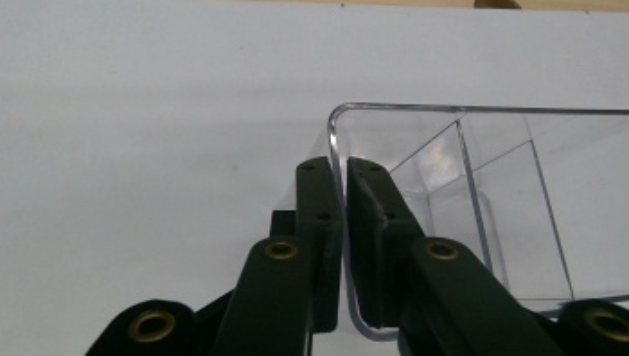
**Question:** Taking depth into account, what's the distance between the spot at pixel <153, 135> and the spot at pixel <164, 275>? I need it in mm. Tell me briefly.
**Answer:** 72 mm

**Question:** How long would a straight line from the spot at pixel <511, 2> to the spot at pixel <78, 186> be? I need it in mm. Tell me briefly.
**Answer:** Estimated: 345 mm.

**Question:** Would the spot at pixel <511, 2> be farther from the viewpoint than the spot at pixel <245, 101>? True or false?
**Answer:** True.

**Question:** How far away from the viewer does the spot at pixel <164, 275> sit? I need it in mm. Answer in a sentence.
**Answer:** The camera is 178 mm from the spot at pixel <164, 275>.

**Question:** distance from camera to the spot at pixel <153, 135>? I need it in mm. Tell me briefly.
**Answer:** 200 mm, roughly.

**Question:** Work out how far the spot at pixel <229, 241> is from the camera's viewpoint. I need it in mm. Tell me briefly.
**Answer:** Roughly 190 mm from the viewpoint.

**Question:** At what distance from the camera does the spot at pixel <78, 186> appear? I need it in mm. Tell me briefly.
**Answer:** Around 183 mm.

